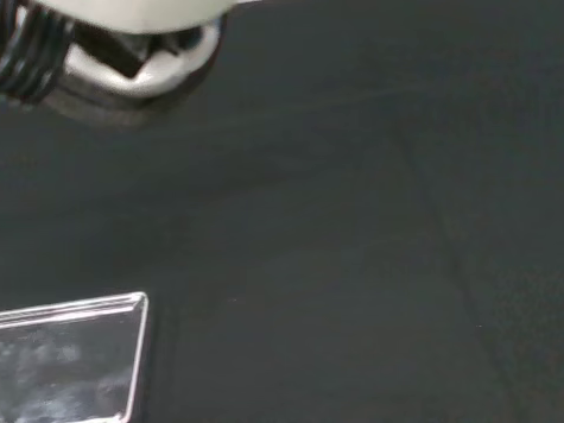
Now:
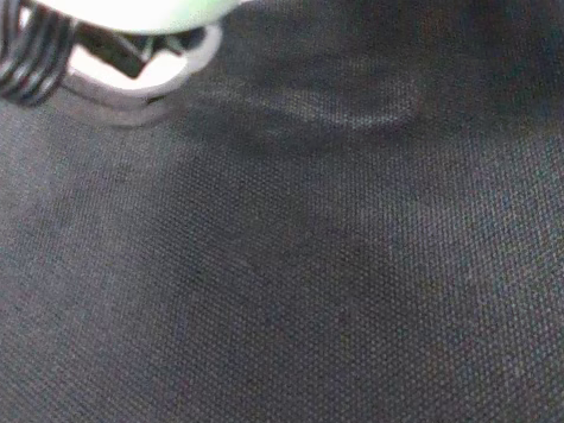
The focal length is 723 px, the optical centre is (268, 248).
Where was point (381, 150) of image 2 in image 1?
[454, 390]
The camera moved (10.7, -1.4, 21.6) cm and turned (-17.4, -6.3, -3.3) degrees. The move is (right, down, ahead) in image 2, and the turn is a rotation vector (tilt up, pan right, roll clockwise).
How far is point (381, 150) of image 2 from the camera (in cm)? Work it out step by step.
Same point in image 1: (454, 390)
Lens distortion: small
Corrected for the turn = (454, 390) rotated by (17.4, 6.3, 3.3) degrees = (536, 182)
Parallax in x = 536 - 381 = 155 px
Pixels from centre = 536 - 268 = 268 px
Depth = (focal length · move right - pixels from centre · move ahead) / parallax = (723 · 10.7 - 268 · 21.6) / 155 = (7736.1 - 5788.8) / 155 = 1947.3 / 155 = 12.6 cm
